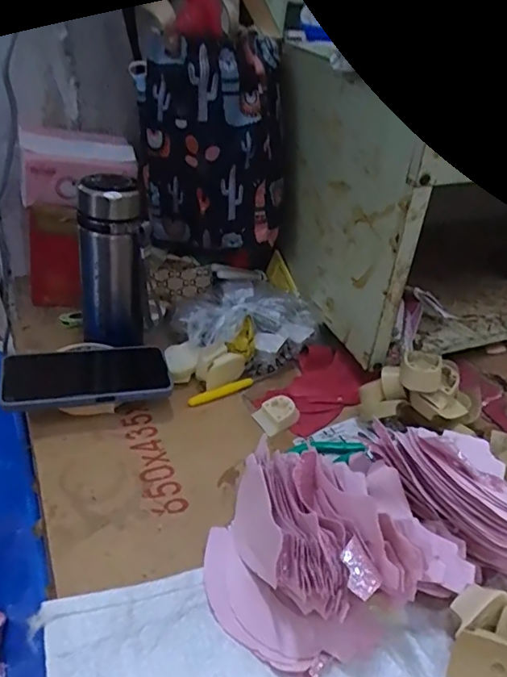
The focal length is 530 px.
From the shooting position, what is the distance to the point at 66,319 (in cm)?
65.2

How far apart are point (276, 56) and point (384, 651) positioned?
0.617 m

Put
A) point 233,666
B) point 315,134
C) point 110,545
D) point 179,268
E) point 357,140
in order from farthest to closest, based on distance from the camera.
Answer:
1. point 179,268
2. point 315,134
3. point 357,140
4. point 110,545
5. point 233,666

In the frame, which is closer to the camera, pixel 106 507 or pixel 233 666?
pixel 233 666

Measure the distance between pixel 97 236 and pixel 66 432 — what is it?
0.200 meters

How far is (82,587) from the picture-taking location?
0.386 meters

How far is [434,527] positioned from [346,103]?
40.0 cm

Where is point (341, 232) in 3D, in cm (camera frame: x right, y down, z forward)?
(9.7, -11.7, 58.7)

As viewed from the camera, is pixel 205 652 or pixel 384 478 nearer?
pixel 205 652

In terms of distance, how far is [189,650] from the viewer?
0.367m

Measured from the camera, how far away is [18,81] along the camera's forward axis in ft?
1.933

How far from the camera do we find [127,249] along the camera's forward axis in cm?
55.4

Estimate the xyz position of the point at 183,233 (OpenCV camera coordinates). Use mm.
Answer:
(-85, -126, 638)

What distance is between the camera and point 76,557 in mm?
409

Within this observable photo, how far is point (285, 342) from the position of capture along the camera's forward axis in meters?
0.619

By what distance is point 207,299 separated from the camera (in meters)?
0.653

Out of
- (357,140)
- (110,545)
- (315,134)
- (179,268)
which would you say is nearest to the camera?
(110,545)

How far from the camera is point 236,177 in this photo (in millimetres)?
599

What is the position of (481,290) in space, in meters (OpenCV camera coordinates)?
(0.305, -0.065, 0.708)

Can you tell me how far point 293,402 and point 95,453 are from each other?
205mm

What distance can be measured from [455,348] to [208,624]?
1.330 ft

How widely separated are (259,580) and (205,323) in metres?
0.289

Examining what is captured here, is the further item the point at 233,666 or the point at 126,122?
the point at 126,122
